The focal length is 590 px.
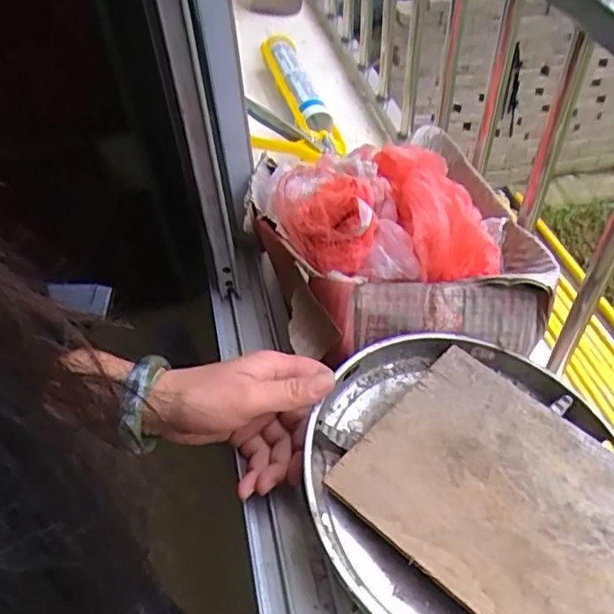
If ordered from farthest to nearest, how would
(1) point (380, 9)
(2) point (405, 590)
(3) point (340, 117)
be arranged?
(3) point (340, 117)
(1) point (380, 9)
(2) point (405, 590)

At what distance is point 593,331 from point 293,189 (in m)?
2.43

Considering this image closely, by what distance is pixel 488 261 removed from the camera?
479mm

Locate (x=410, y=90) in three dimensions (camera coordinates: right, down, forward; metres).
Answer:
(0.137, -0.286, 0.781)

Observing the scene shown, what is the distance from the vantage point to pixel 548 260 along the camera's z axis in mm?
493

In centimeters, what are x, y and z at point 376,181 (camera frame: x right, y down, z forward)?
(5.8, -10.6, 49.8)

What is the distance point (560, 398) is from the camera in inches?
17.63

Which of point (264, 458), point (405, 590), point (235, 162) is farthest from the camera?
point (235, 162)

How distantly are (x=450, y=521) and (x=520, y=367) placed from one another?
162mm

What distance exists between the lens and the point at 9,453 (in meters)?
0.20

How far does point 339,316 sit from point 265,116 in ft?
1.31

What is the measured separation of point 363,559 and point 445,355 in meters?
0.17

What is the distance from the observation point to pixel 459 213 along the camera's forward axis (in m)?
0.48

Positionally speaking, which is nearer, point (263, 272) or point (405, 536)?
point (405, 536)

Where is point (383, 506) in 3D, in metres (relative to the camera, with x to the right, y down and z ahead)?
(0.047, 0.123, 0.363)

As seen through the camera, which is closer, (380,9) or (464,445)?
(464,445)

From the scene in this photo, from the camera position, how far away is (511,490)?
0.38 m

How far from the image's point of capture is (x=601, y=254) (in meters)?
0.44

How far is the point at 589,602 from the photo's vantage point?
335 millimetres

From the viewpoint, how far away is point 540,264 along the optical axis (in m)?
0.50

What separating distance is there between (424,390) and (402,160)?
200 mm

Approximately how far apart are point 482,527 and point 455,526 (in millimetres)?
18

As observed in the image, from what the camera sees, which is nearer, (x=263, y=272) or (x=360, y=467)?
(x=360, y=467)
